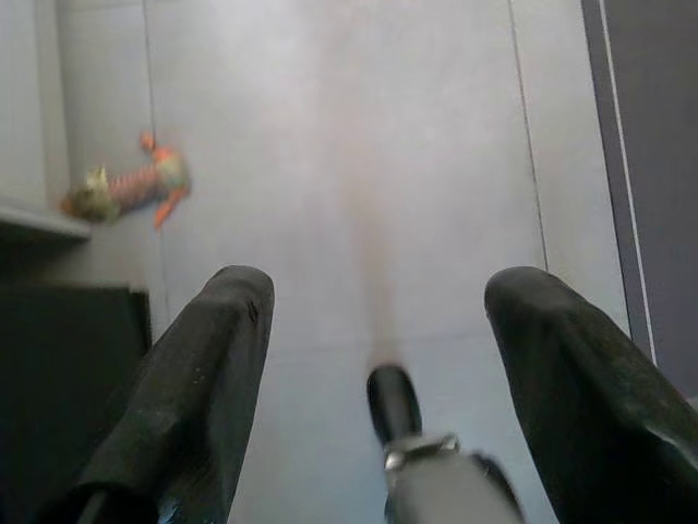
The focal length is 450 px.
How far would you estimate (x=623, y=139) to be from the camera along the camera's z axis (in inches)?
26.00

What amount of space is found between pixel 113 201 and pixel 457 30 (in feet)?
1.92

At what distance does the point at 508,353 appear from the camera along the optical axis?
3.66 inches

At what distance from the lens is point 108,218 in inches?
26.23

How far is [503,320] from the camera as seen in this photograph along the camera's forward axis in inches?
3.72

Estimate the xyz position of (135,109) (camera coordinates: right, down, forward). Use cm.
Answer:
(-34.2, -23.8, 69.7)

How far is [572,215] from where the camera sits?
0.66 m

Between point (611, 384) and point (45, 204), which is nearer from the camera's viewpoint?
point (611, 384)

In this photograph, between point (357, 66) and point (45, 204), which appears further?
point (357, 66)

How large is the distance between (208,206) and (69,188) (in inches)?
7.79

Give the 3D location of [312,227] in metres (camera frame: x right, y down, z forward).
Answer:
(-0.060, -0.050, 0.670)

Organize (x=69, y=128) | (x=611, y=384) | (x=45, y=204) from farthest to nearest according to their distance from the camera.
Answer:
(x=69, y=128) > (x=45, y=204) > (x=611, y=384)

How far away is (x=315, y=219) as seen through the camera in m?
0.67

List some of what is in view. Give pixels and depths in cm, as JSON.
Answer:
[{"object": "small orange toy", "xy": [125, 188], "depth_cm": 65.1}]

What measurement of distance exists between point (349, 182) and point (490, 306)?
1.923 feet

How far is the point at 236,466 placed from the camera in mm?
76

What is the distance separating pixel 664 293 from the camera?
637mm

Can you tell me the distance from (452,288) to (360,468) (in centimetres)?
29.2
